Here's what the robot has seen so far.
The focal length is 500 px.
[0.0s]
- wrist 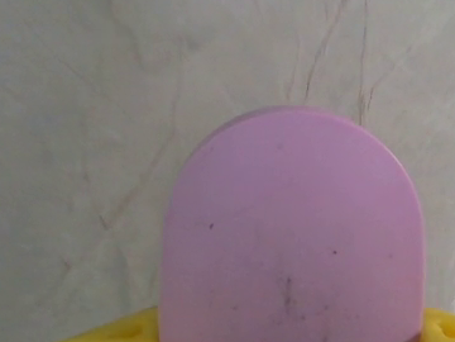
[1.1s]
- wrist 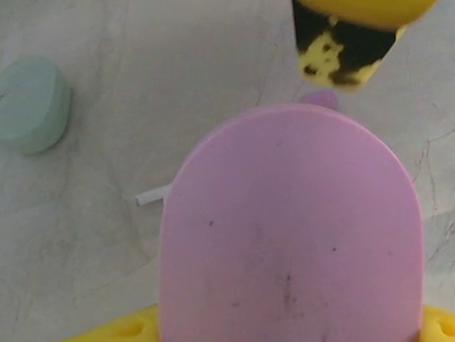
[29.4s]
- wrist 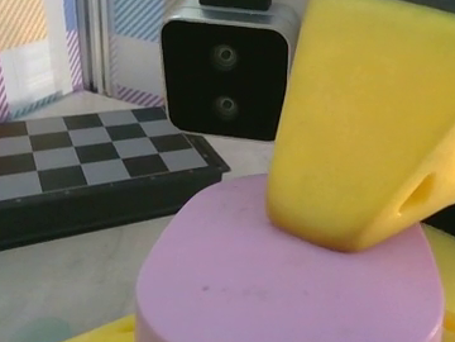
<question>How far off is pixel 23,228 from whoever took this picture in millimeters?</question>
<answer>Maybe 465 millimeters.</answer>
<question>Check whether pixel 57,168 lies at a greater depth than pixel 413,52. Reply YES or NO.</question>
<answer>YES</answer>
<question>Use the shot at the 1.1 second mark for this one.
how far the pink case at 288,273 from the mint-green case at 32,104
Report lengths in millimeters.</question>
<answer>264 millimeters</answer>
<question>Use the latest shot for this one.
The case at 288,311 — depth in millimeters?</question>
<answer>I'd estimate 57 millimeters.</answer>
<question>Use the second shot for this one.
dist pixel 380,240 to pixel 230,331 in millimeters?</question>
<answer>I get 24 millimeters.</answer>
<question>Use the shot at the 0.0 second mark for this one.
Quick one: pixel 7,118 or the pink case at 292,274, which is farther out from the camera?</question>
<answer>Pixel 7,118 sits farther back.</answer>
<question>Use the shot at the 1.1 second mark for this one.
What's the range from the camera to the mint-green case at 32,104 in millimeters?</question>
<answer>Roughly 297 millimeters from the viewpoint.</answer>
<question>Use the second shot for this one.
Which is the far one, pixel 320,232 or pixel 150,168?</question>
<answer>My answer is pixel 150,168.</answer>
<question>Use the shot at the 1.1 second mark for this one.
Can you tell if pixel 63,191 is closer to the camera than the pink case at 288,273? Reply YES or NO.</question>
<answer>NO</answer>
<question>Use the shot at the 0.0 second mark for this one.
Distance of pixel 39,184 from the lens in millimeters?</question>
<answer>Roughly 136 millimeters from the viewpoint.</answer>
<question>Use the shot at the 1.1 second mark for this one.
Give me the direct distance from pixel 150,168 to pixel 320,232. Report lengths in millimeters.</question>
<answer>I'd say 229 millimeters.</answer>
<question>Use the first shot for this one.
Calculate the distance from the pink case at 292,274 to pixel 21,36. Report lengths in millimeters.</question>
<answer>It's about 103 millimeters.</answer>
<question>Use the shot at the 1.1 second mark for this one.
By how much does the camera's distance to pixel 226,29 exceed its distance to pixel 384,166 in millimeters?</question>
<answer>Looks like 252 millimeters.</answer>
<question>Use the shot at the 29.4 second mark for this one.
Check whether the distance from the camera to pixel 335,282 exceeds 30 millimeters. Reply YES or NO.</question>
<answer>YES</answer>
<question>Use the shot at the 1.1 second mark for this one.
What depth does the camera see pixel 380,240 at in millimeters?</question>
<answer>Depth: 68 millimeters.</answer>
